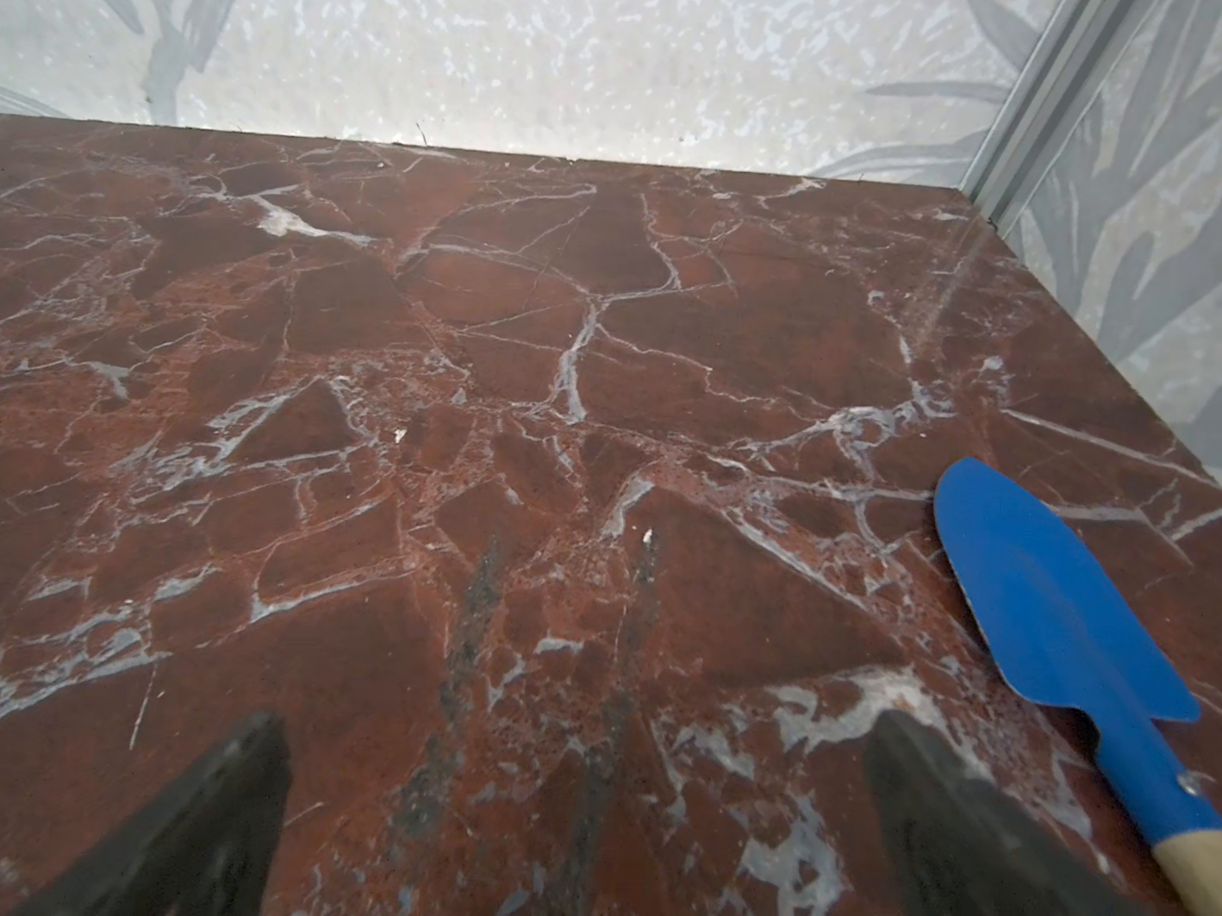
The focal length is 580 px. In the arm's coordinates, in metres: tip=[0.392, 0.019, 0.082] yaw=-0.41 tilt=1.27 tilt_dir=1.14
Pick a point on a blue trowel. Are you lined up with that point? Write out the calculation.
Blue trowel: at (1052, 598)
Going straight down, the gripper lands at: (544, 848)
Error right in the picture ≈ 0.169 m
Error up in the picture ≈ 0.063 m
Picture right, in the arm's axes = (cos(yaw), sin(yaw)) = (cos(-0.41), sin(-0.41)) = (0.917, -0.399)
Picture up, in the arm's axes = (-sin(yaw), cos(yaw)) = (0.399, 0.917)
Move = error right × picture right + error up × picture up = 0.169 × (0.917, -0.399) + 0.063 × (0.399, 0.917) = (0.180, -0.010) m
Goal = tip + move = (0.392, 0.019) + (0.180, -0.010) = (0.572, 0.009) m
Distance to move = √(0.180² + (-0.010)²) = 0.180 m
Lined up (within 0.02 m)? 0.180 ≥ 0.02, so no
